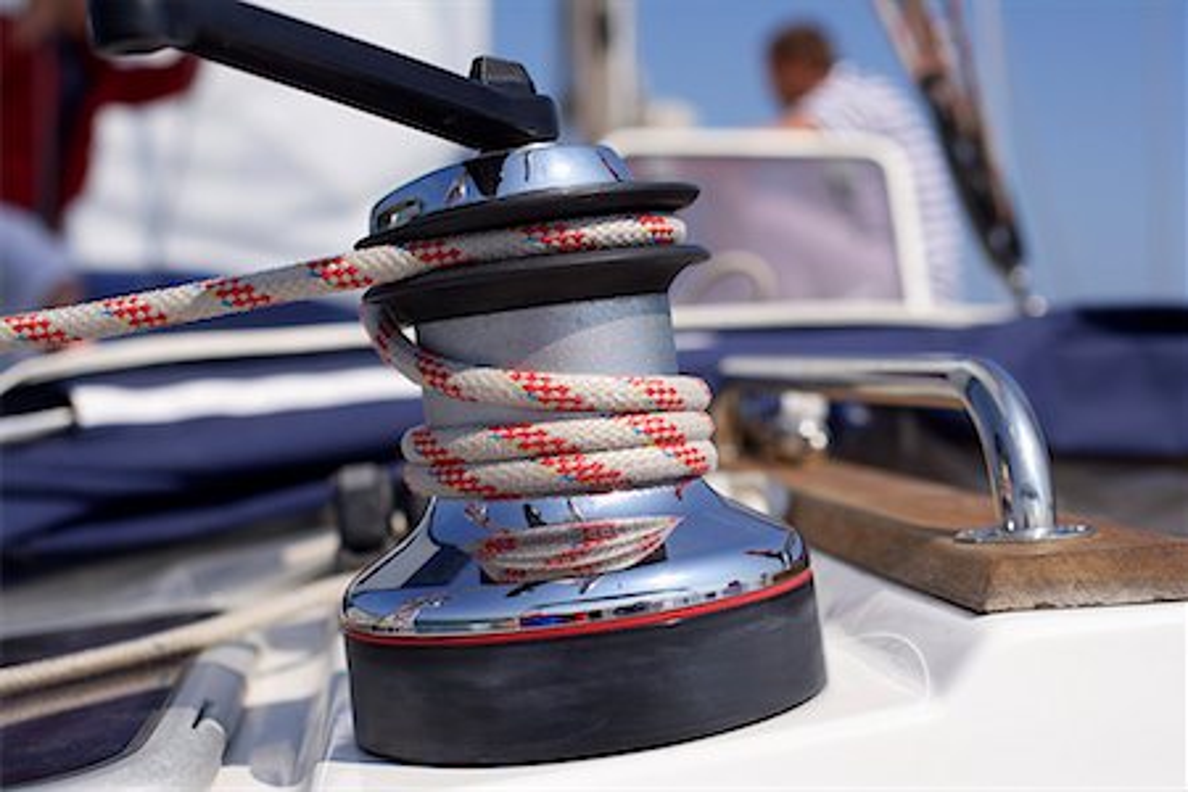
<question>What's the depth to the surface at (553, 410)?
A. 136.3cm
B. 76.6cm</question>
<answer>B.</answer>
<question>checking depth order, the winch base or the chrome handrail nearer the camera?
A. the winch base
B. the chrome handrail</question>
<answer>A.</answer>
<question>Along the viewing direction, how far away is the black rubber ring on winch seen at (537, 267)?
A. 75.2cm
B. 26.2cm
C. 127.4cm
D. 44.3cm</question>
<answer>A.</answer>
<question>Seen from the camera, which is farther off, the surface at (17, 489) or the chrome winch drum seen at (597, 627)?
A. the chrome winch drum seen at (597, 627)
B. the surface at (17, 489)</question>
<answer>B.</answer>
<question>distance from camera to the surface at (640, 373)?
A. 162.8cm
B. 78.3cm
C. 338.4cm</question>
<answer>B.</answer>
<question>What is the depth value of the surface at (592, 315)?
A. 223.6cm
B. 77.4cm
C. 380.2cm
D. 131.5cm</question>
<answer>B.</answer>
<question>Can you measure the black rubber ring on winch seen at (537, 267) to the winch base seen at (584, 685)?
A. 47.1cm
B. 13.0cm
C. 24.7cm</question>
<answer>B.</answer>
